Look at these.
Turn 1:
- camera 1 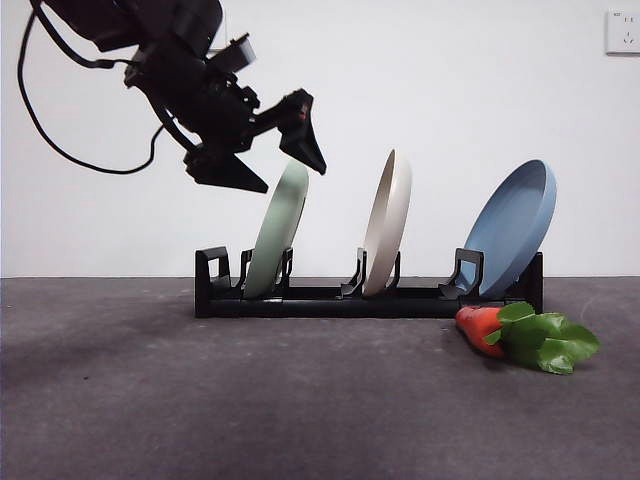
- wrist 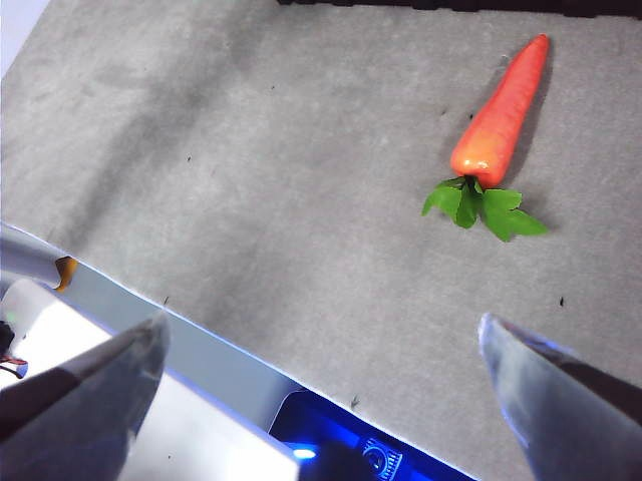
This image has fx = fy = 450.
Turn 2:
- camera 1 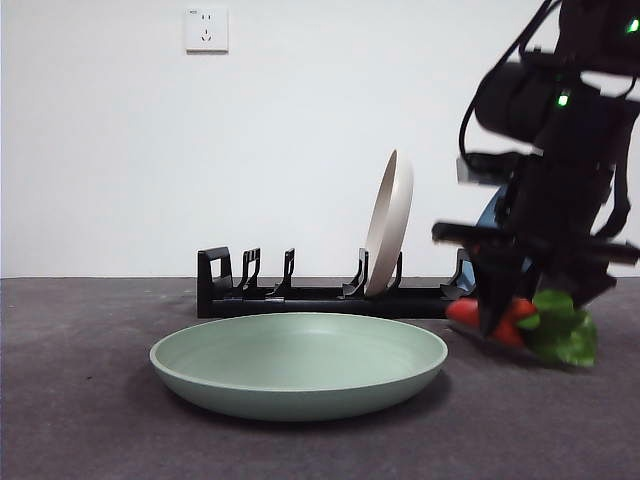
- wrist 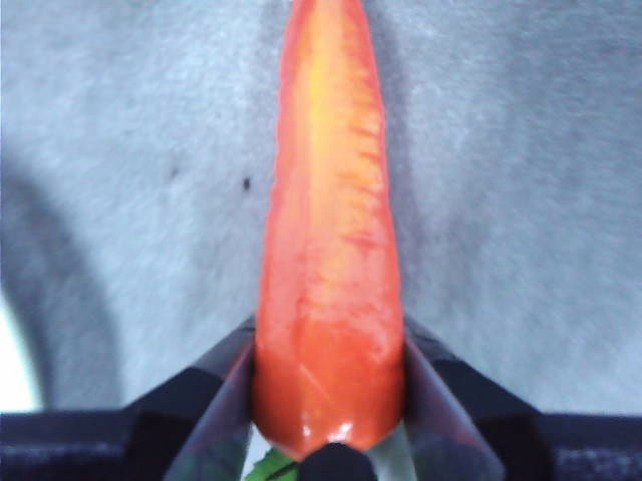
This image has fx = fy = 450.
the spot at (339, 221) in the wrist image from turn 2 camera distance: 4.0 inches
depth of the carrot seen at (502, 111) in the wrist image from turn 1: 13.2 inches
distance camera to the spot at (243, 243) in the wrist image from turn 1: 17.1 inches
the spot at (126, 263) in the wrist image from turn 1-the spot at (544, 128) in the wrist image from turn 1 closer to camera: the spot at (544, 128) in the wrist image from turn 1
